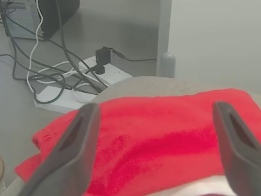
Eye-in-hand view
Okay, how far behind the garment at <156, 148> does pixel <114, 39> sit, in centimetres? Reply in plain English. Around 126.2 centimeters deeper.
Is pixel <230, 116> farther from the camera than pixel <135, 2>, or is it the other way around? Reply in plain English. Looks like pixel <135, 2>.
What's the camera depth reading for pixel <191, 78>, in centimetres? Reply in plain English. 76.2 centimeters or so.
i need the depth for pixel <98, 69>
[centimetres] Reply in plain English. 113.4 centimeters from the camera.
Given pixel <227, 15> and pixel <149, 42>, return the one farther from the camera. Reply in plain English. Pixel <149, 42> is the more distant one.
